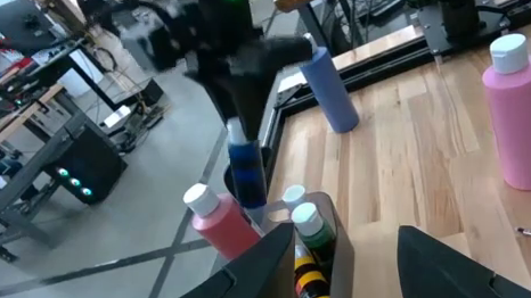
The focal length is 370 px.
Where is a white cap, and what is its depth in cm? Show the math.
Position in the image: (508, 48)
Opposite edges: (506, 35), (512, 71)
Size in pixels = √((512 − 506)² + (71 − 35)²) = 36 px
Real size ≈ 3.1 cm
Distance from the camera = focal length × real size / size in pixels = 370 × 3.1 / 36 = 31.9 cm
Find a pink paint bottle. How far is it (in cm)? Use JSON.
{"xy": [515, 85], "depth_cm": 30.7}
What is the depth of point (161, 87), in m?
4.78
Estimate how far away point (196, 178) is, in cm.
265.4
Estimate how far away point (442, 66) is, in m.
0.62
